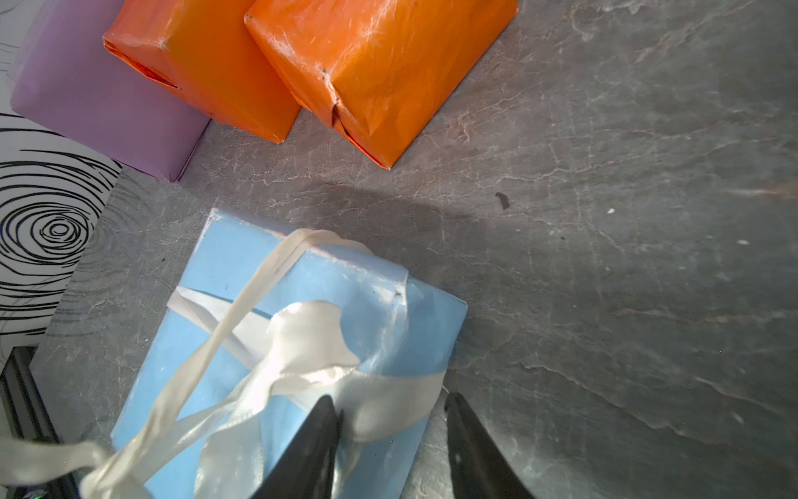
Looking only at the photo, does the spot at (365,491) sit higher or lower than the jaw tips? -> In the photo, the spot at (365,491) appears lower than the jaw tips.
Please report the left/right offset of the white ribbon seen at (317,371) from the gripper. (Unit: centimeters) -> 2.5 centimeters to the left to line up with the white ribbon seen at (317,371).
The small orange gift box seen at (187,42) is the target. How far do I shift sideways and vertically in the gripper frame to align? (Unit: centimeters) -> The sideways and vertical offset from the gripper's axis to the small orange gift box seen at (187,42) is 14.2 centimeters to the left and 12.1 centimeters up.
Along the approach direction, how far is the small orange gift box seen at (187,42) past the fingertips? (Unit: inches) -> Around 6.5 inches to go.
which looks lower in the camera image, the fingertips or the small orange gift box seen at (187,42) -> The fingertips are lower in the camera image.
